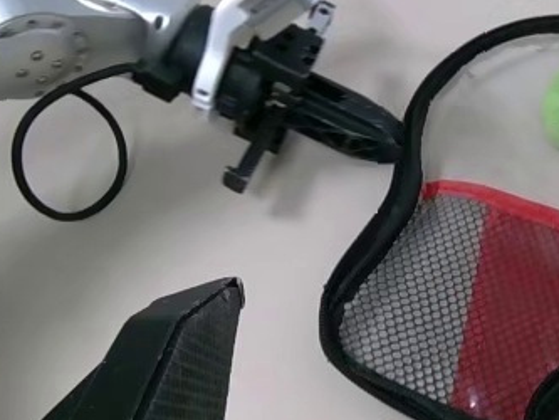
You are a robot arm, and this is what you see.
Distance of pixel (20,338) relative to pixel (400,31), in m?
0.288

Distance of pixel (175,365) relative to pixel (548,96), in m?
0.337

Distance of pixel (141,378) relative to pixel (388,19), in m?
0.409

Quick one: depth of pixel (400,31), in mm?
433

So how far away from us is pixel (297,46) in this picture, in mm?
354

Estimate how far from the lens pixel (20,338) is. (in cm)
33.9

